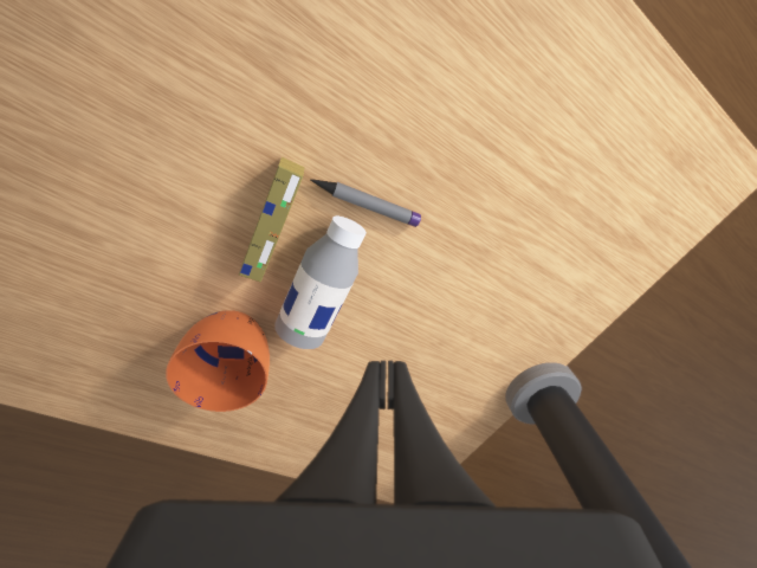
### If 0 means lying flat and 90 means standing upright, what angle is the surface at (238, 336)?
88 deg

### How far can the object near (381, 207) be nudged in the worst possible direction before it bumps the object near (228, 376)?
14.1 cm

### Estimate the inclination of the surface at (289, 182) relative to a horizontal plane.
0 deg

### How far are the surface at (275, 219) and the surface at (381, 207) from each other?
8.9 cm

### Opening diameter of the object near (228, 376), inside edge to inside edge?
8.1 cm

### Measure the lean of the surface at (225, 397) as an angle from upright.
3 deg

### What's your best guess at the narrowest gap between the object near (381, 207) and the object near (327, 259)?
1.3 cm

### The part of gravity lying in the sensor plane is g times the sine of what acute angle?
32 deg

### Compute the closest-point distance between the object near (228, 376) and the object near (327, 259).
1.6 cm

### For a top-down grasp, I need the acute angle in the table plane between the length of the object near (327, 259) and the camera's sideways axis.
64 deg

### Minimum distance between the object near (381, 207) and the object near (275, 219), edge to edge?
0.7 cm

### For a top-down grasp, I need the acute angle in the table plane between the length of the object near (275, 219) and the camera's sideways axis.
63 deg

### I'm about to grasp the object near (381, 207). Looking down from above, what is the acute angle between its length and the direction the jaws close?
24 deg

